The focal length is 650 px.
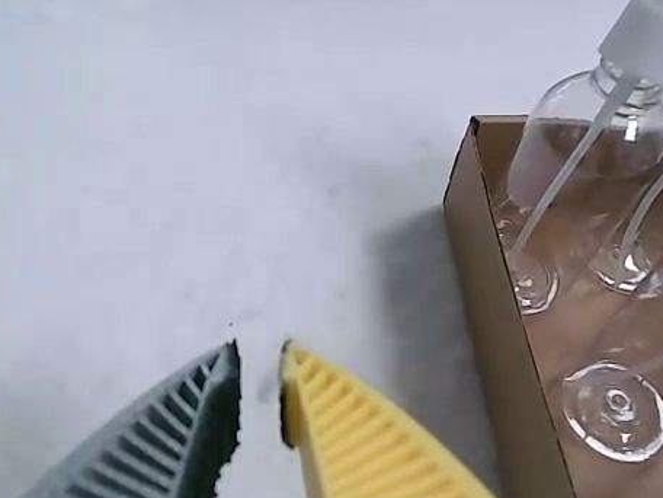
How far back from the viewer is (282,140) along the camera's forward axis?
319 millimetres

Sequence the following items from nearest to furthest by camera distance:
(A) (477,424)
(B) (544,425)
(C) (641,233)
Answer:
(B) (544,425) → (A) (477,424) → (C) (641,233)

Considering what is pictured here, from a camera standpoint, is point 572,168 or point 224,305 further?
point 224,305

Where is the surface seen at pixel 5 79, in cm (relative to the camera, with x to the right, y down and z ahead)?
(-16.7, -8.6, 32.4)

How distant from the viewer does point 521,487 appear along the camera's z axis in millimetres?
214

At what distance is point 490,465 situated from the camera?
23.5 centimetres

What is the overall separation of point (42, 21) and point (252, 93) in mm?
129

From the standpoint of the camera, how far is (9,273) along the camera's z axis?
261mm

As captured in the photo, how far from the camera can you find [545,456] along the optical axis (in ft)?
0.640

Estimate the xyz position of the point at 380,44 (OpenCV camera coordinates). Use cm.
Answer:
(2.7, -11.4, 36.7)

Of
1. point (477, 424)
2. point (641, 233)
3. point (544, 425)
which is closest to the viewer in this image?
point (544, 425)

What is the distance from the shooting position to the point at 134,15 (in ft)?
1.192

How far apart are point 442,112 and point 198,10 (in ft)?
0.498

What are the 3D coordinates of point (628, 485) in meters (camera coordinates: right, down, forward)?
(0.103, 0.082, 0.240)

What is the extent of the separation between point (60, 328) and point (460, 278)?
16.3cm

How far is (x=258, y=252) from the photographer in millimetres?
280

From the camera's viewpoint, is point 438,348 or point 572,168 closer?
point 572,168

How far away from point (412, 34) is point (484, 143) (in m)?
0.130

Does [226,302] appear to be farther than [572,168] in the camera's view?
Yes

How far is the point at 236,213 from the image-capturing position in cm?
29.1

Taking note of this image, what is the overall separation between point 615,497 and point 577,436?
0.074ft

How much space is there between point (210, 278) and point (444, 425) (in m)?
0.108

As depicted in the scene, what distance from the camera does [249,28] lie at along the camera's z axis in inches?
14.38
